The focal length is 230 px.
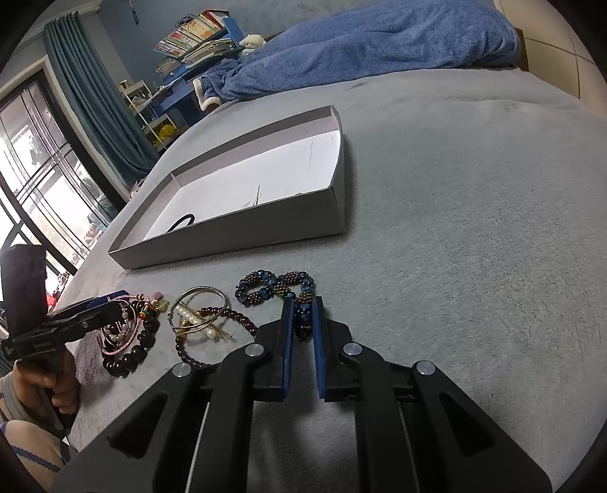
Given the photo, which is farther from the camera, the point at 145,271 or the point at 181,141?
the point at 181,141

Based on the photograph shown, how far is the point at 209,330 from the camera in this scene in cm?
13.0

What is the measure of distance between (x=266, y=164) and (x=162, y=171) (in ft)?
1.460

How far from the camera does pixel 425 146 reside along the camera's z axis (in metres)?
0.191

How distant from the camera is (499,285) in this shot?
0.286ft

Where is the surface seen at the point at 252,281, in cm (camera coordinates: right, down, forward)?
(-3.2, 2.2, 15.2)

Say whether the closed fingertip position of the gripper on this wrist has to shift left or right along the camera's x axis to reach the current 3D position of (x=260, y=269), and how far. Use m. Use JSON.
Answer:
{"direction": "left", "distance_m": 0.029}

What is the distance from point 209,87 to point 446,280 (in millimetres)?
1143

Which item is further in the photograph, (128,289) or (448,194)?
(128,289)

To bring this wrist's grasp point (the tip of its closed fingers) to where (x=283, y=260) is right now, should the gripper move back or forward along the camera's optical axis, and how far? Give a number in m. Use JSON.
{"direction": "forward", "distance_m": 0.028}

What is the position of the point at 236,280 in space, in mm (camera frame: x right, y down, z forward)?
(-46, 22, 162)

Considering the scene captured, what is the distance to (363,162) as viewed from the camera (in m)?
0.207

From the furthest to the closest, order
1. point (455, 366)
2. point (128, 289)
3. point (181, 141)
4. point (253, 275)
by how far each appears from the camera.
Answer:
point (181, 141), point (128, 289), point (253, 275), point (455, 366)

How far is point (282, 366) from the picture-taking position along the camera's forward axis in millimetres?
69

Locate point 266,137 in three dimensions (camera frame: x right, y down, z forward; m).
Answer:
(-0.046, -0.151, 0.289)

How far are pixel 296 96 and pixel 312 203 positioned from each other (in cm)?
62.5

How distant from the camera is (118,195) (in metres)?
1.619

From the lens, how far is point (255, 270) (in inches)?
6.36

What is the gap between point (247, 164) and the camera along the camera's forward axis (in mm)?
300

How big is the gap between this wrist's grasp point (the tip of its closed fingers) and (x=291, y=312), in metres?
0.027

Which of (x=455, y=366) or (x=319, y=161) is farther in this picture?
(x=319, y=161)

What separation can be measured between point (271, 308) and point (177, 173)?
12.98 inches

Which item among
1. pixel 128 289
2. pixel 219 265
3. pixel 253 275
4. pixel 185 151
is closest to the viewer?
pixel 253 275

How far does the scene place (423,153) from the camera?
185 millimetres

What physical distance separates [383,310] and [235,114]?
86.8 cm

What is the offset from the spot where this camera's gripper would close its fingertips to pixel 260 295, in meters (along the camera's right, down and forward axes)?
(-0.026, -0.008, 0.013)

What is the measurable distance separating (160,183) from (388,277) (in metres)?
0.371
